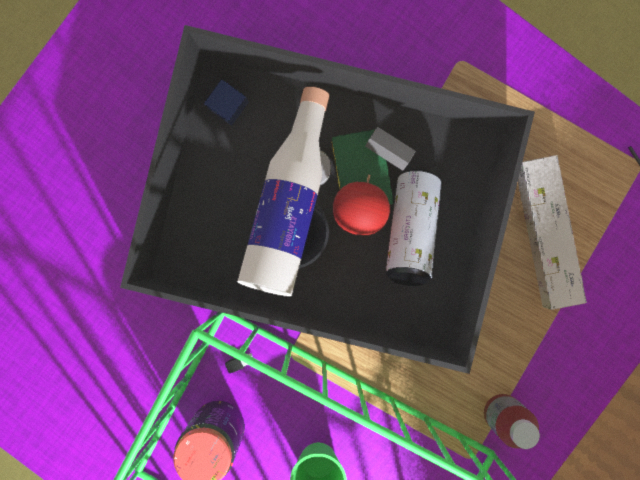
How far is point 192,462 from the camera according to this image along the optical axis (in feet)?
2.592

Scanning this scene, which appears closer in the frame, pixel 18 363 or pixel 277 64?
pixel 277 64

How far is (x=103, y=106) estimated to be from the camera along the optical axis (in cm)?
92.4

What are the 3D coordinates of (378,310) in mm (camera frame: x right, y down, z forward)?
(74, 90, 922)

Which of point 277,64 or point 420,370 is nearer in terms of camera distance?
point 277,64

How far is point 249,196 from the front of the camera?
3.021ft

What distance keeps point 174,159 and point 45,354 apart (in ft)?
0.991

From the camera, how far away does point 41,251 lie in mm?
926

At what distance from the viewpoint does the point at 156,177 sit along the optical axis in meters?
0.821

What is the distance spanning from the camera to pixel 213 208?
92.1 centimetres

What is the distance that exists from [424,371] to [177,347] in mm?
317

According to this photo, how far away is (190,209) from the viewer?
0.921 metres

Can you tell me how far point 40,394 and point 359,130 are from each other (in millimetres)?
529

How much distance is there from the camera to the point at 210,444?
790 mm

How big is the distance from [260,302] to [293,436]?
0.581 ft

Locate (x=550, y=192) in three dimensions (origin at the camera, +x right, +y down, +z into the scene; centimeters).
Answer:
(28.2, -5.8, 88.8)
